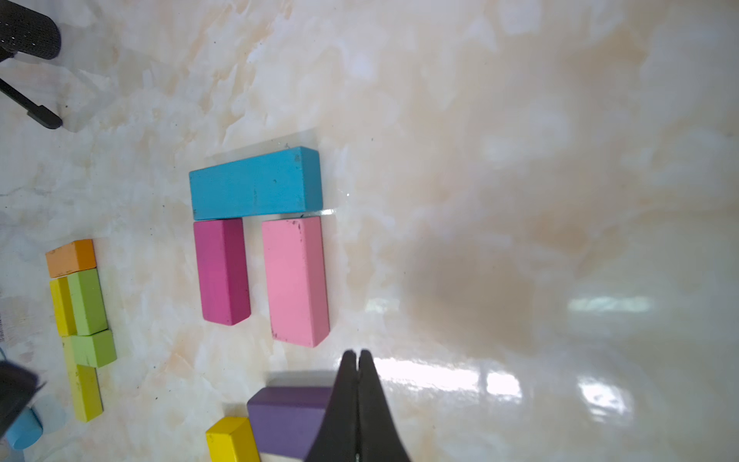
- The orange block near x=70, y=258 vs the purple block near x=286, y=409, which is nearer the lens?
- the purple block
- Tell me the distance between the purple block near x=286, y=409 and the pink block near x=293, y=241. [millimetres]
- 87 millimetres
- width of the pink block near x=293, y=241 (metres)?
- 0.030 metres
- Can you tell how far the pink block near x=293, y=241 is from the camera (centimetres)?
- 12.5 centimetres
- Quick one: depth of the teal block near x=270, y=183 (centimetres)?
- 13.1 centimetres
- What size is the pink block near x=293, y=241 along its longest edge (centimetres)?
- 5.8 centimetres
